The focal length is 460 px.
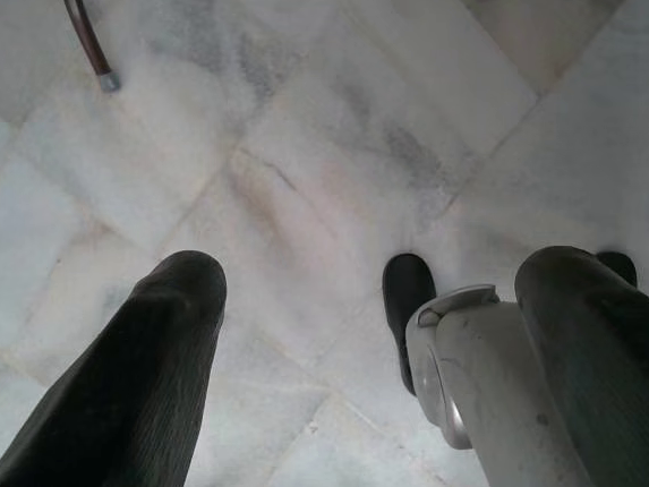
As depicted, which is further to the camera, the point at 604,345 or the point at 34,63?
the point at 34,63

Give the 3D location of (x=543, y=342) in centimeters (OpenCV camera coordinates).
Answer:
(4.3, 2.0, 8.9)

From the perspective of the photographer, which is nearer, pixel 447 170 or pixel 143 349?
pixel 143 349

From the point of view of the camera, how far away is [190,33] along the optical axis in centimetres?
63.3

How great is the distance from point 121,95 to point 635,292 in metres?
0.685

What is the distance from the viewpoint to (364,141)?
2.002ft

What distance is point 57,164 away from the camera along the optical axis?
2.122 feet

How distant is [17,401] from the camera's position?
2.165ft

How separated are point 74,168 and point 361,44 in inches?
16.84

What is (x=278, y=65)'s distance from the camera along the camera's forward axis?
0.621m

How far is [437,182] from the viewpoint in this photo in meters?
0.602

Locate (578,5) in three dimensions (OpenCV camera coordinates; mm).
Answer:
(334, -314, 596)

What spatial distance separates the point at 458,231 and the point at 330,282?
0.181 metres

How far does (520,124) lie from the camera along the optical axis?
59.7 cm

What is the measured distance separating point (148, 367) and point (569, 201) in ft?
2.072

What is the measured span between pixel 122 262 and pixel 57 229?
104 millimetres

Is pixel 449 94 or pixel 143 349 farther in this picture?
pixel 449 94

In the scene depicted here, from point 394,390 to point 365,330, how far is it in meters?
0.090

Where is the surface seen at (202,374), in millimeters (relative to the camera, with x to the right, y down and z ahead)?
(-22, 24, 84)

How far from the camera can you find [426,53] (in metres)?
0.609

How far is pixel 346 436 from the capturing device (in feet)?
2.025
